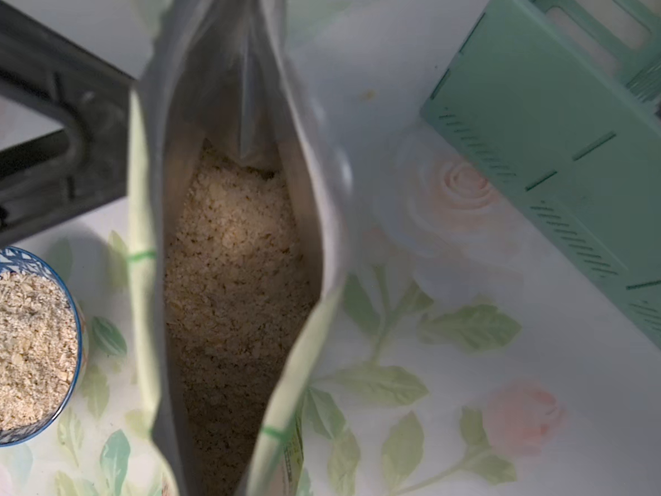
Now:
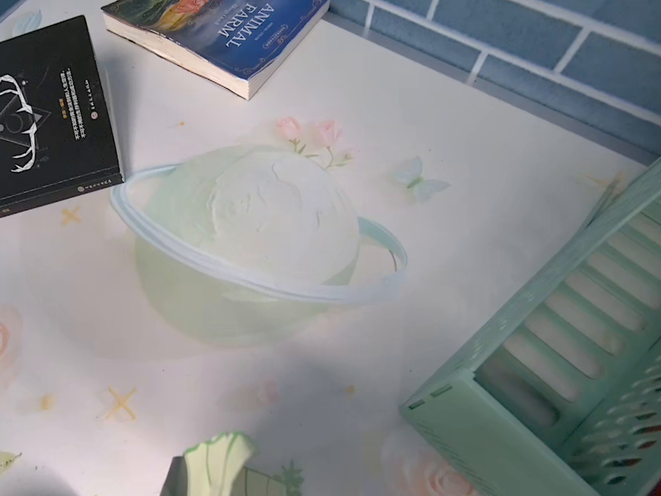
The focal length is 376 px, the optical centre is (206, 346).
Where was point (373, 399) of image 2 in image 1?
[392, 103]
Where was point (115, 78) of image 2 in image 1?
out of view
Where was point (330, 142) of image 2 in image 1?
out of view
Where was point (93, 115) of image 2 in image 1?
out of view
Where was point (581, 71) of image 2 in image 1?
out of view
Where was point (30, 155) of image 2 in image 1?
out of view
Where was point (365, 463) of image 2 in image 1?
[380, 170]
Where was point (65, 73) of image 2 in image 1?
out of view
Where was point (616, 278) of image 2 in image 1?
out of view
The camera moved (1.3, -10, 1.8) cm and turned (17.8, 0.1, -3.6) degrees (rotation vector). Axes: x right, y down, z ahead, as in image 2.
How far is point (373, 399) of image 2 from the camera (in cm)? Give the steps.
Match in image 1: (392, 103)
Lens distortion: small, but non-square pixels can throw off triangulation
Depth by eye ≈ 28.4 cm
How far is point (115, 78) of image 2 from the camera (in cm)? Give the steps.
Match in image 1: out of view, so can't triangulate
Depth by eye ≈ 43.1 cm
